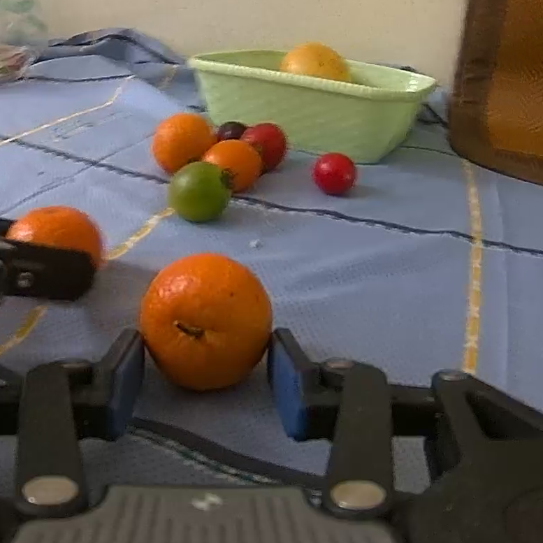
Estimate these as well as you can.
Imagine someone sliding the small round red fruit at [334, 171] over to the small orange fruit at [62, 228]. Right or left, in the image?
Left.
Based on the image, is the small round red fruit at [334, 171] more than 0.4 inches across? Reply YES or NO.
YES.
Using the small round red fruit at [334, 171] as the baseline, is the small orange fruit at [62, 228] farther from the camera or closer to it?
Closer.
